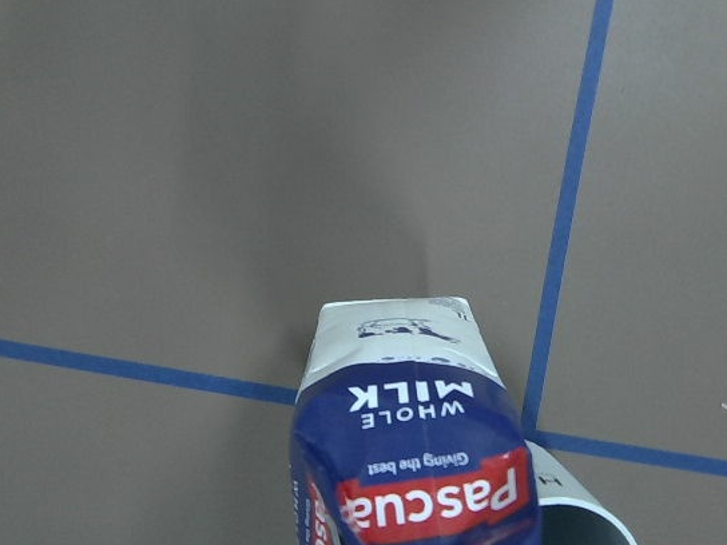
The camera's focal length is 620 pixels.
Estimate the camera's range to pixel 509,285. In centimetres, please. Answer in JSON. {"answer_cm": 35.6}
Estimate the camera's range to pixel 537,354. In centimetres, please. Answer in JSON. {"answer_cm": 35.9}
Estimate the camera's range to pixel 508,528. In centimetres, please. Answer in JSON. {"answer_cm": 15.7}
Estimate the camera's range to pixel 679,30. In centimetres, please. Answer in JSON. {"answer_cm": 34.6}
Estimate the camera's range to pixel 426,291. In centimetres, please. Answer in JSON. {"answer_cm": 35.6}
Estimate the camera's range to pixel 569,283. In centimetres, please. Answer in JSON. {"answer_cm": 35.6}
